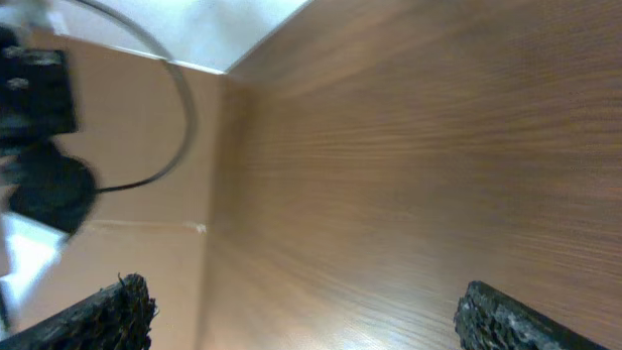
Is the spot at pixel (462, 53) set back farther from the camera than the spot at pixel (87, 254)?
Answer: no
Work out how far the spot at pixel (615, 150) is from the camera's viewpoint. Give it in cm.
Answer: 18.0
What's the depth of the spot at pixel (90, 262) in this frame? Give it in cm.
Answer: 72.4
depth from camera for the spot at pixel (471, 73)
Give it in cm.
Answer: 26.1
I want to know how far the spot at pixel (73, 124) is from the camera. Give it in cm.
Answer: 23.9
